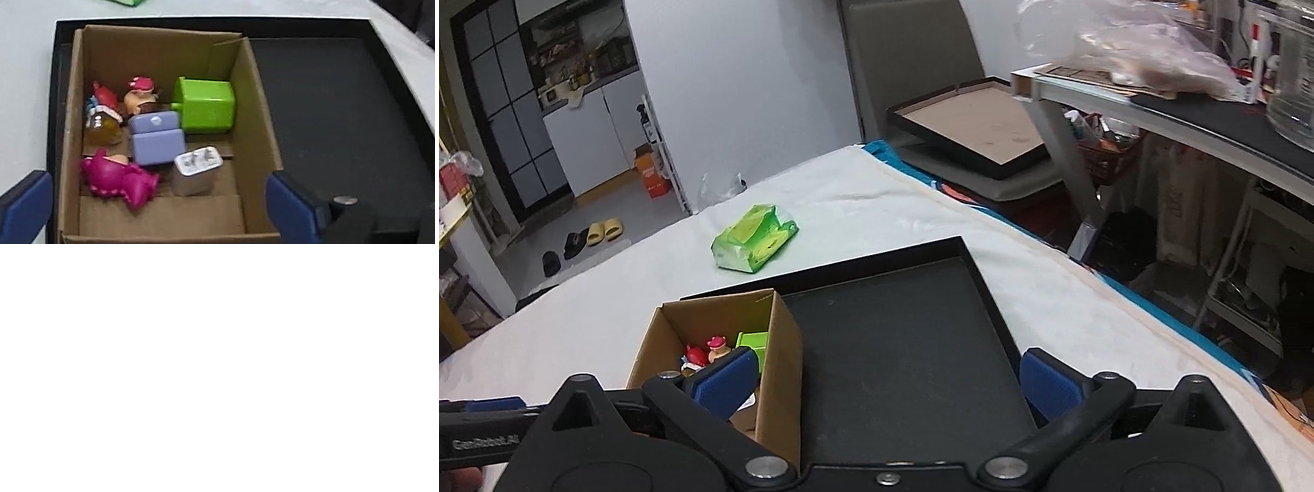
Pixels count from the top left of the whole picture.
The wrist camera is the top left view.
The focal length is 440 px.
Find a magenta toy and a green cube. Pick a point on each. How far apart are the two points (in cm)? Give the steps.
Magenta toy: pixel (119, 176), depth ≈ 35.3 cm
Green cube: pixel (205, 104), depth ≈ 39.1 cm
Offset across the image ≈ 9.3 cm
Depth offset = 39.1 − 35.3 = 3.8 cm
Distance = √(offset across the image² + depth offset²) = √(9.3² + 3.8²) = 10.0 cm
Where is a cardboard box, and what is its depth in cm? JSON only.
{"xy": [260, 116], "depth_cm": 34.4}
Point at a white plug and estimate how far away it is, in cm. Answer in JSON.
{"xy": [196, 167], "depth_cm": 35.0}
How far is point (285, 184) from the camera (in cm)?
12.3
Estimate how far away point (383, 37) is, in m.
0.574
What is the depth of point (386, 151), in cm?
43.8
